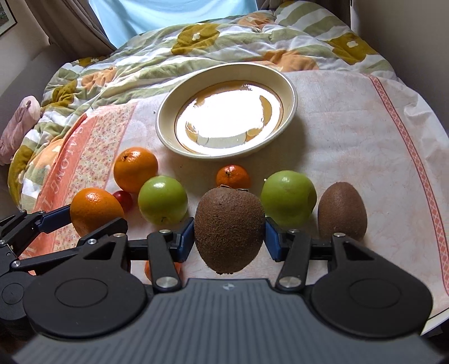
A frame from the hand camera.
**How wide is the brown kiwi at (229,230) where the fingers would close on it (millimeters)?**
It measures about 42 millimeters.

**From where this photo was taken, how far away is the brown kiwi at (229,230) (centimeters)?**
Maybe 11.4 centimeters.

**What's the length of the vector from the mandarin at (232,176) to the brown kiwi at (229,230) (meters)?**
That's roughly 0.105 meters.

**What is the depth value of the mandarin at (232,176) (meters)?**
Roughly 0.215 meters.

